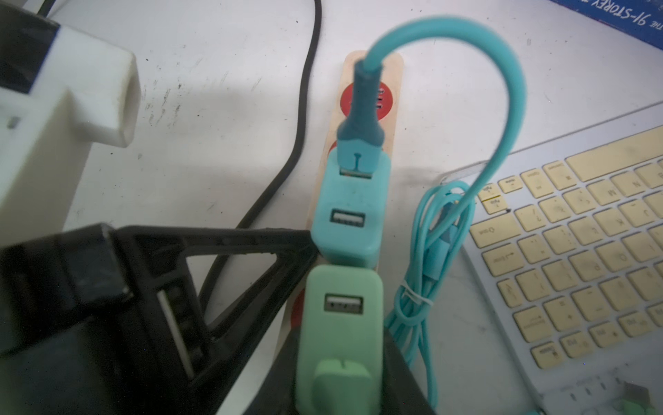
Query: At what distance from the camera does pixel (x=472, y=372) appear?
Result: Around 5.2 in
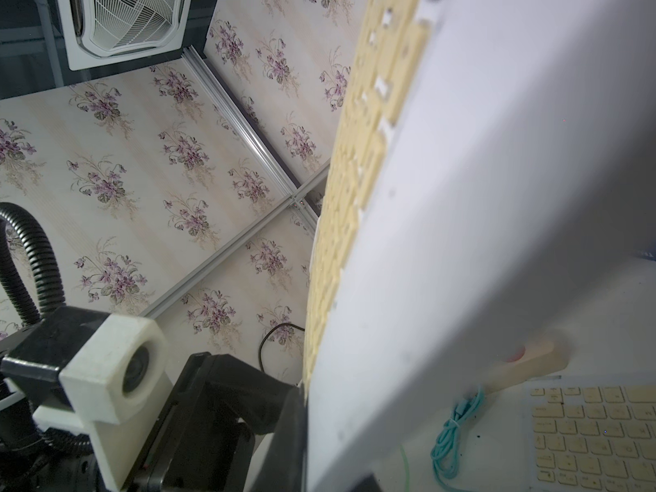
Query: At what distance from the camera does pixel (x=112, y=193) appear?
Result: Around 25.7 in
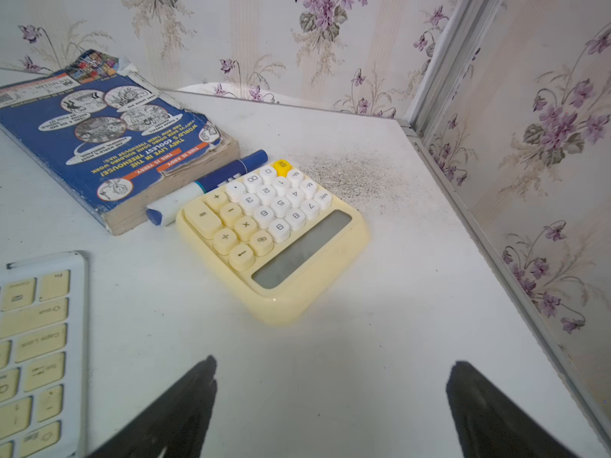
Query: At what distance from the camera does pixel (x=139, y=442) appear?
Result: Around 2.4 in
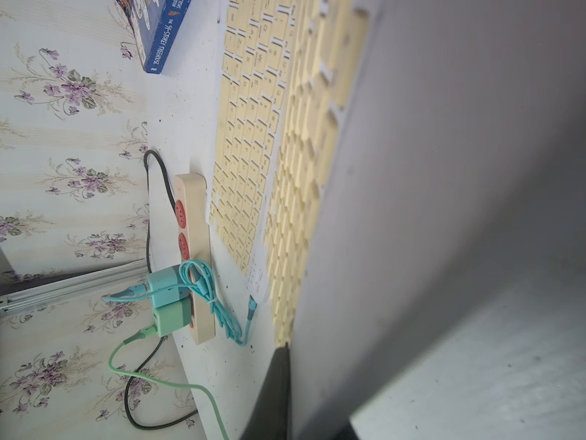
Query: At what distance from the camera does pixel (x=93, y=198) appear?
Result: Around 26.2 in
